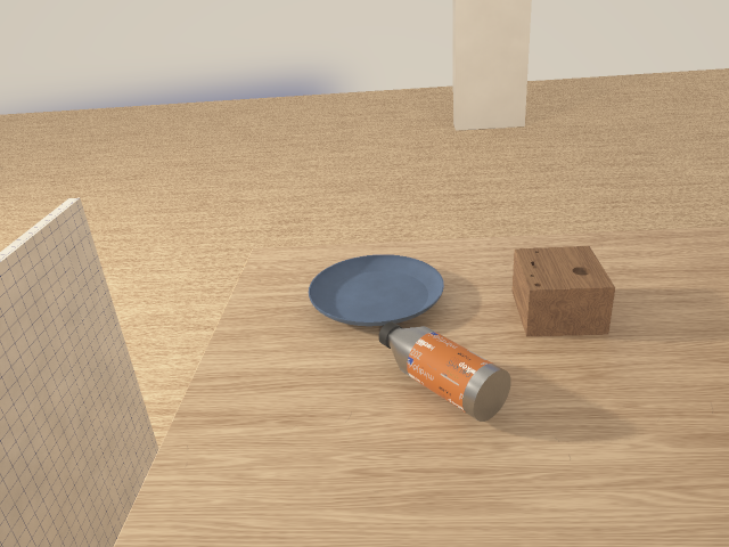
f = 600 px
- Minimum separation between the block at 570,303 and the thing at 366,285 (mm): 97
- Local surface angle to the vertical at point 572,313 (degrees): 0
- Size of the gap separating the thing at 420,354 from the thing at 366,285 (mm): 30
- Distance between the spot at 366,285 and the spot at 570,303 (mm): 297
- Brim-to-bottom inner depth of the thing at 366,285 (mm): 18
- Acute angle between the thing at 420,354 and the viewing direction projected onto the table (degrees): 37
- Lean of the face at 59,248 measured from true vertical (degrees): 0
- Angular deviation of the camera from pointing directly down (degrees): 62
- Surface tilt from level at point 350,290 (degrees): 0
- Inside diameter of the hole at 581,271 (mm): 22
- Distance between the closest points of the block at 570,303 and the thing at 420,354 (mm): 116
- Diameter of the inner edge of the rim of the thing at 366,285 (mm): 189
